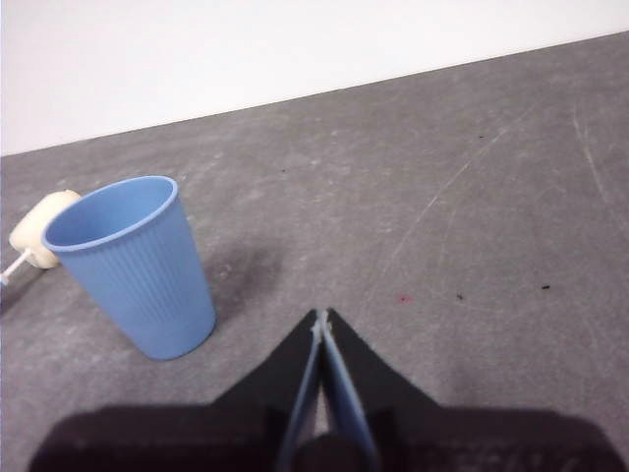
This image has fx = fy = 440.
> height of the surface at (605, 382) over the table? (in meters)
0.000
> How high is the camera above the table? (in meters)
0.213
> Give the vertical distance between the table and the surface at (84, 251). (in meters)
0.102
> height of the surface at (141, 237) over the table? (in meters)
0.098
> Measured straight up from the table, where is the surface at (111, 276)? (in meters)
0.082
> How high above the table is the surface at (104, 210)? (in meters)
0.093
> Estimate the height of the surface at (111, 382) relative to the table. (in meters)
0.000
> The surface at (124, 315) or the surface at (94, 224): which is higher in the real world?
surface at (94, 224)
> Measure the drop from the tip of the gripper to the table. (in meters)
0.118
